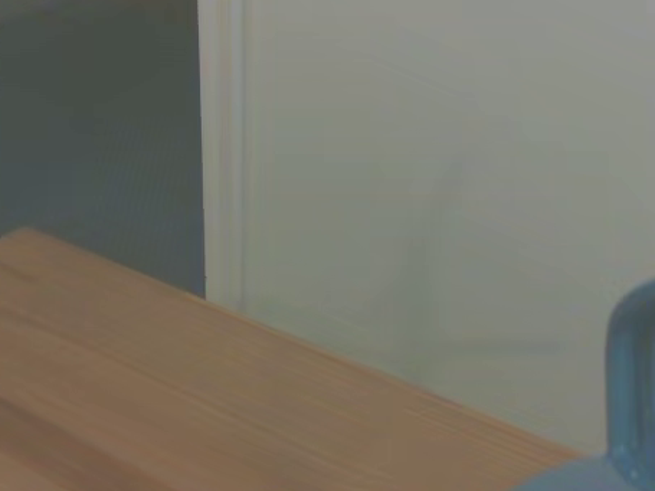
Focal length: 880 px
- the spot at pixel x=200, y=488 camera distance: 0.40 m
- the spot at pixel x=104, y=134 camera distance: 2.27 m
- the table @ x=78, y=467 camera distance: 0.41 m
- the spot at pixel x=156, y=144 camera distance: 2.24 m
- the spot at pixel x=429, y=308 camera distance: 0.86 m
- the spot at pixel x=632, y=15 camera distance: 0.65 m
